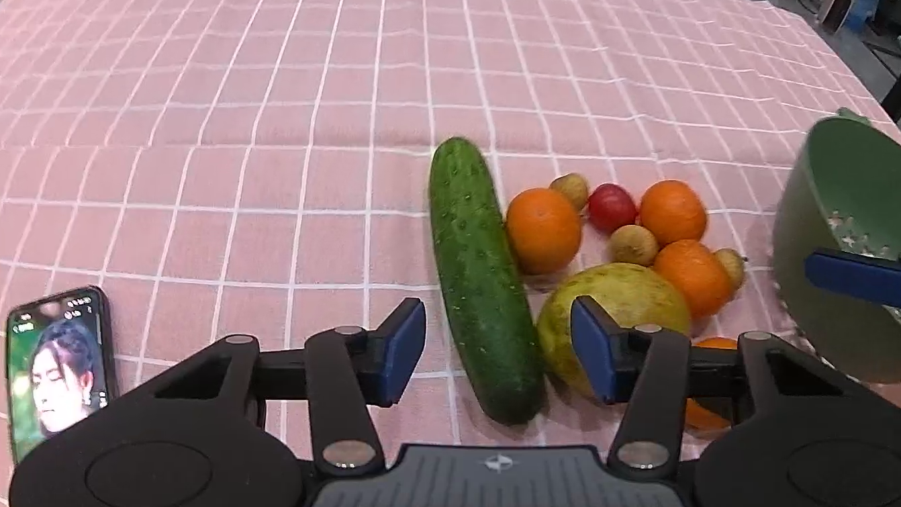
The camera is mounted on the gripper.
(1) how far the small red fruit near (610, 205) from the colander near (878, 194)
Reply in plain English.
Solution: Straight-line distance, the small red fruit near (610, 205) to the colander: 23.8 cm.
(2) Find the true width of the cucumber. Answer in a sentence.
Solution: The span of the cucumber from edge to edge is 3.6 cm.
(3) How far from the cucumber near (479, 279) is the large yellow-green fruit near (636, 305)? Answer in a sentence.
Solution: The 3D distance between the large yellow-green fruit near (636, 305) and the cucumber comes to 6.7 cm.
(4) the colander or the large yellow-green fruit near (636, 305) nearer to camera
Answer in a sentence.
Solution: Comparing the colander with the large yellow-green fruit near (636, 305), the nearer to the camera is the large yellow-green fruit.
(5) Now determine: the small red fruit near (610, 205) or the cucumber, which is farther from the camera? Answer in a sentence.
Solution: Comparing the small red fruit near (610, 205) with the cucumber, the object at greater depth is the small red fruit.
